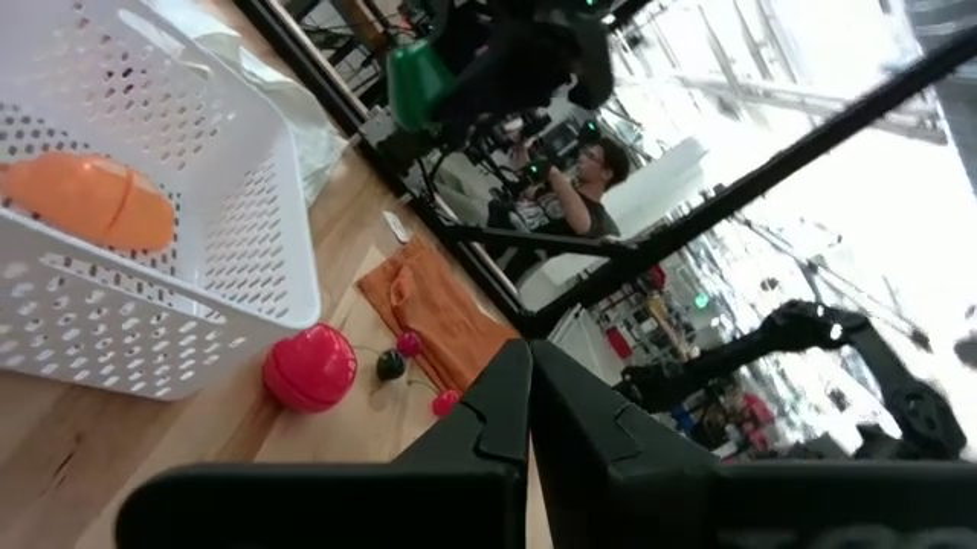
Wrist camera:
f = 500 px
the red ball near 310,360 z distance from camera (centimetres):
29.4
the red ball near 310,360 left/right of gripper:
left
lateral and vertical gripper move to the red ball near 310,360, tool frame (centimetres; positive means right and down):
-11.9, 9.1
